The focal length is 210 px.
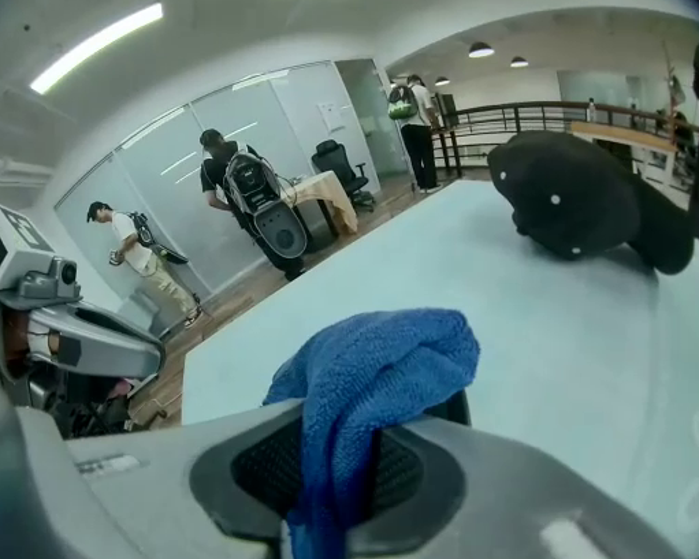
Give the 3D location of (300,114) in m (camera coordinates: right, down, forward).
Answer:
(-0.660, -2.390, 2.500)

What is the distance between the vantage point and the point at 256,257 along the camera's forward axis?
2.809 meters

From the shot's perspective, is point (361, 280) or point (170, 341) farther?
point (170, 341)

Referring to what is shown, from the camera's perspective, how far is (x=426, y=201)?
45.8cm

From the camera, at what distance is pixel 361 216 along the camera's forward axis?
2.831 meters

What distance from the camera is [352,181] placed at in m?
2.842

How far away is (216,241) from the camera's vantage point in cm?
245.5

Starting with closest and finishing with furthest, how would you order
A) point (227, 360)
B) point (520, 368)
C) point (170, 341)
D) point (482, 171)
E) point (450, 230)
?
1. point (520, 368)
2. point (227, 360)
3. point (450, 230)
4. point (170, 341)
5. point (482, 171)

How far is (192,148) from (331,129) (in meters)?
1.990

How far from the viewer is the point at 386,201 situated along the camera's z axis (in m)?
2.989

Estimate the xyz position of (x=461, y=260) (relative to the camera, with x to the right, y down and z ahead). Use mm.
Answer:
(154, -28, 268)

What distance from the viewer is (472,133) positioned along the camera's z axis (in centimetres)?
288.1

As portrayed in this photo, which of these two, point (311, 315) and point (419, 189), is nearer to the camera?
point (311, 315)

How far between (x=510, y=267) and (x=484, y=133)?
13.247 feet

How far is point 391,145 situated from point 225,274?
3.731 metres

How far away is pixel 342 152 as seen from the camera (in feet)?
9.199

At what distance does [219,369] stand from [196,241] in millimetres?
2828

